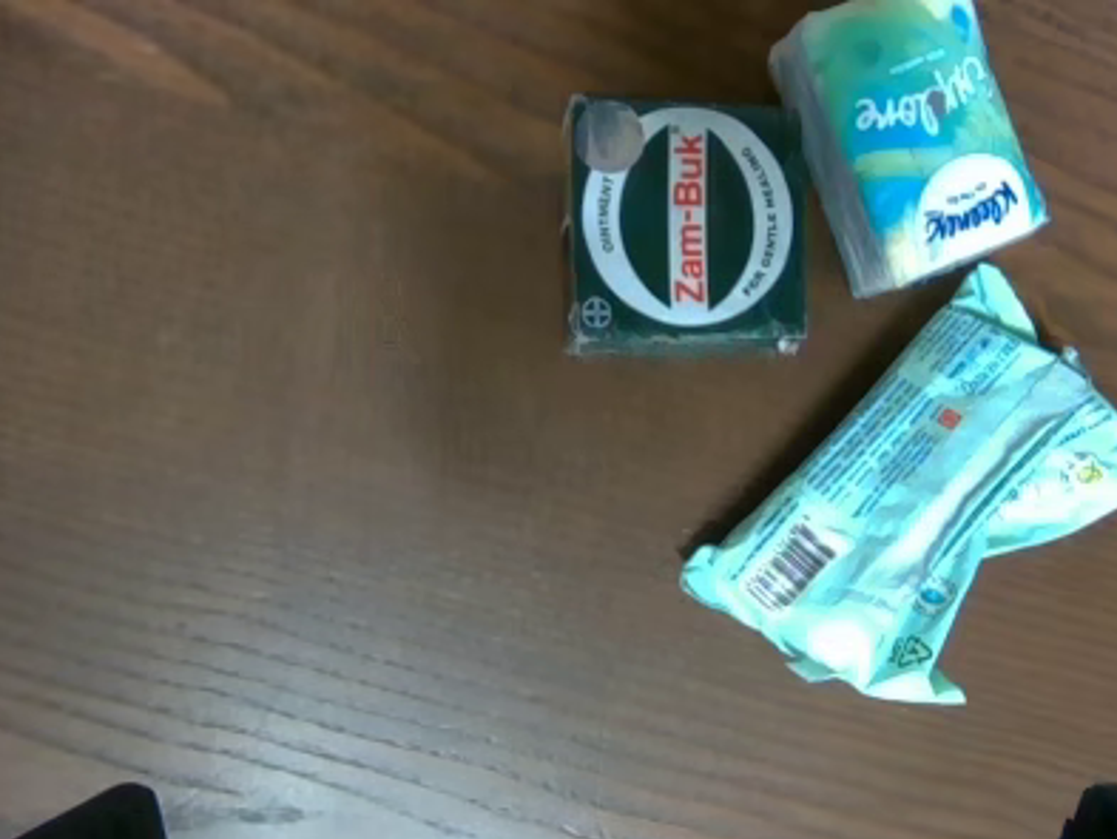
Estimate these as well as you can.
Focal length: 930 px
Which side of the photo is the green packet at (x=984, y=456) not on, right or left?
left
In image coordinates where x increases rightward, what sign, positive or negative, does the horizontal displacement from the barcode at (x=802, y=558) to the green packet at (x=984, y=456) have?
positive
